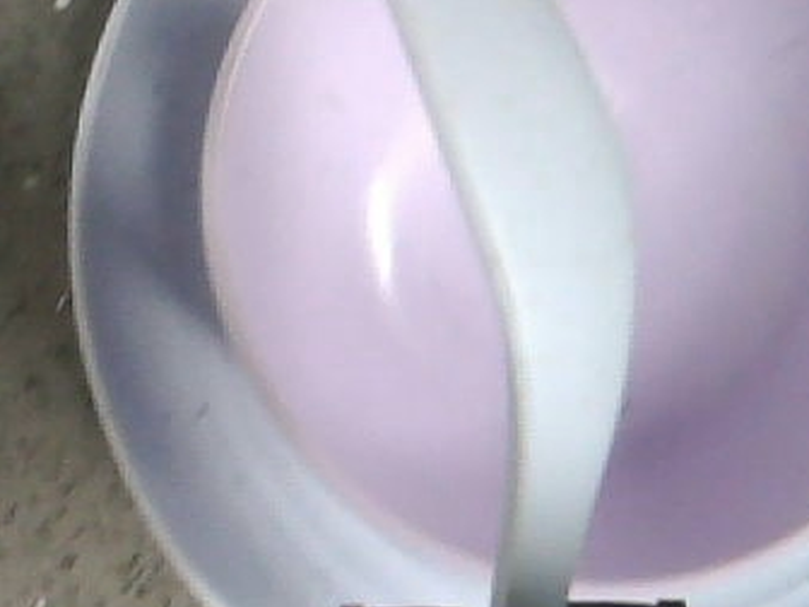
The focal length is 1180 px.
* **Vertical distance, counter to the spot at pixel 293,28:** 5 centimeters
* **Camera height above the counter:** 26 centimeters
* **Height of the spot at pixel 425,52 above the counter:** 17 centimeters
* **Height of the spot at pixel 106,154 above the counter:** 3 centimeters
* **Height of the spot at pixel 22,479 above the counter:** 0 centimeters
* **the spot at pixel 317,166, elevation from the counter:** 3 centimeters
